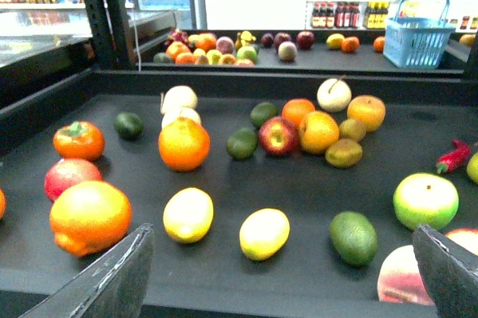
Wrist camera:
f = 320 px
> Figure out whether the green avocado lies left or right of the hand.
right
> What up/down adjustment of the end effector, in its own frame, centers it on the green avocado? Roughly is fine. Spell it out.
twenty-one centimetres down
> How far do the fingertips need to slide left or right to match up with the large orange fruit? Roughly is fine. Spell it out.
twenty-two centimetres left
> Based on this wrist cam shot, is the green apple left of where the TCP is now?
no
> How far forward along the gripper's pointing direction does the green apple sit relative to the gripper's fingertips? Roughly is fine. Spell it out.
twenty-eight centimetres
